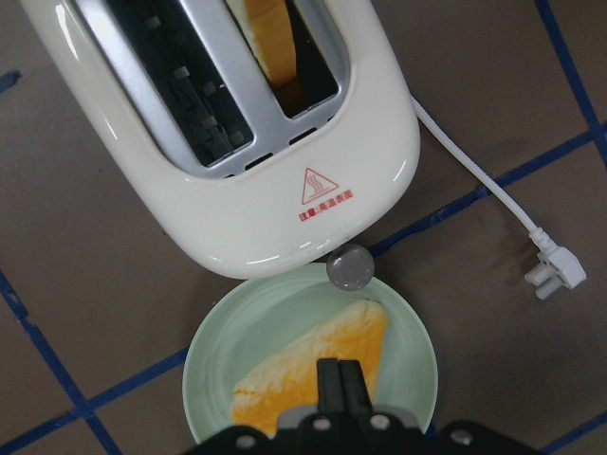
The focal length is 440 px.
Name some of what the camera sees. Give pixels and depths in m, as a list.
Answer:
- round grey knob (348, 267): 0.219 m

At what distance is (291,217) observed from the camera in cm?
19.0

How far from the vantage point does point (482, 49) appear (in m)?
0.34

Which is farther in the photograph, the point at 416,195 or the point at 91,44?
the point at 416,195

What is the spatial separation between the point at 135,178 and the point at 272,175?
0.190ft

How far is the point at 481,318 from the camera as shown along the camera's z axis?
0.37 meters

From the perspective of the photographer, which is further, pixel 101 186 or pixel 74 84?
pixel 101 186

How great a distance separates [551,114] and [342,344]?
0.25 m

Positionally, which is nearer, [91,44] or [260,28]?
[260,28]

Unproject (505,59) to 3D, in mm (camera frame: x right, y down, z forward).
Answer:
(157, -133, 346)

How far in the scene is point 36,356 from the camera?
1.139 feet

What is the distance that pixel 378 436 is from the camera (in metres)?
0.11

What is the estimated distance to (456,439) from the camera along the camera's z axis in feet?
0.34

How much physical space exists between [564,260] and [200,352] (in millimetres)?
292

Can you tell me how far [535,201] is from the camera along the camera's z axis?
0.36 m

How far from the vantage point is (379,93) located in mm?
186

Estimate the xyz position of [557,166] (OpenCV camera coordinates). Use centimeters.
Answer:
(20.5, -5.0, 35.9)

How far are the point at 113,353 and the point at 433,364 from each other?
254 millimetres
